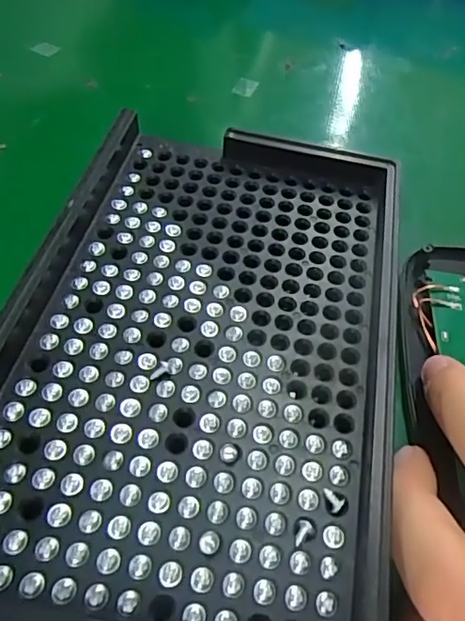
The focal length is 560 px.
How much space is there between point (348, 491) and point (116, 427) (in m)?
0.05

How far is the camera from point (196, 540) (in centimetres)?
11.6

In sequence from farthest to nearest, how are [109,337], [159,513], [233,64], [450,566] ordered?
[233,64] → [109,337] → [159,513] → [450,566]

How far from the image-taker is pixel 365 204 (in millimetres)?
170

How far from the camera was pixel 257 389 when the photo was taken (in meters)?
0.13

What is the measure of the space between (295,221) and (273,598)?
9.7 centimetres

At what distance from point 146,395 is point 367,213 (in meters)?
0.09

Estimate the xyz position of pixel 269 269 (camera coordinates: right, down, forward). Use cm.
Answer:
(1.0, -1.2, 15.5)

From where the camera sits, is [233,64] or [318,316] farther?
[233,64]

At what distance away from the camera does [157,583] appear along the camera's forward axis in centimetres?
11.2

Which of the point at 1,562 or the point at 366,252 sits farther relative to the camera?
the point at 366,252

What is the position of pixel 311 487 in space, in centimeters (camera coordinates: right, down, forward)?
(1.7, 3.7, 12.2)

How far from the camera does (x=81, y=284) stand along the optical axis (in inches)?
5.88

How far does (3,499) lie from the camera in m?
0.12

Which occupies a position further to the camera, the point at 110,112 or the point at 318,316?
the point at 110,112

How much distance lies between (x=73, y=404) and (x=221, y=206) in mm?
71

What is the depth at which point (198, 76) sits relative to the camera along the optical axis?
12.87 inches

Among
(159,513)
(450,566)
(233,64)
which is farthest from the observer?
(233,64)

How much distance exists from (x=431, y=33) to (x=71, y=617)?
0.33 m

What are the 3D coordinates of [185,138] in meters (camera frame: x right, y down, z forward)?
(-0.031, -0.113, 0.361)

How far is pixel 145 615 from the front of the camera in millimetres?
108

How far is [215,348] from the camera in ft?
0.46
